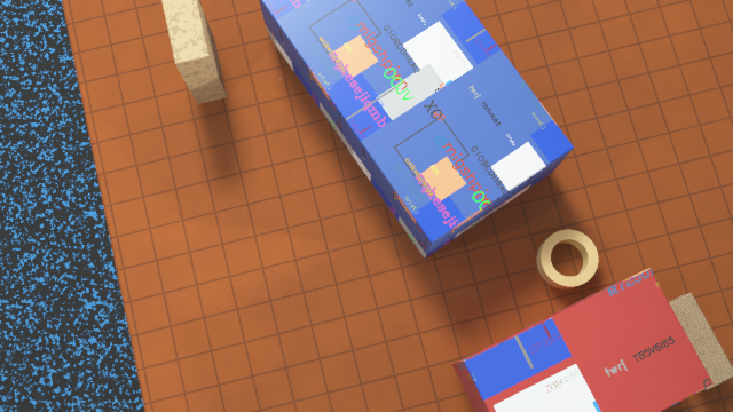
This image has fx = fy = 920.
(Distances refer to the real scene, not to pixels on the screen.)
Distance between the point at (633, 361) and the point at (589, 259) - 11.5 cm
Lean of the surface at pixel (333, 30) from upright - 90 deg
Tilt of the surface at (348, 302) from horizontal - 0 deg
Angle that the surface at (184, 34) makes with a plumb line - 90 deg
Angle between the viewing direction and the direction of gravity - 11 deg
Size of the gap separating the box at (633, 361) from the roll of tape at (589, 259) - 1.2 cm
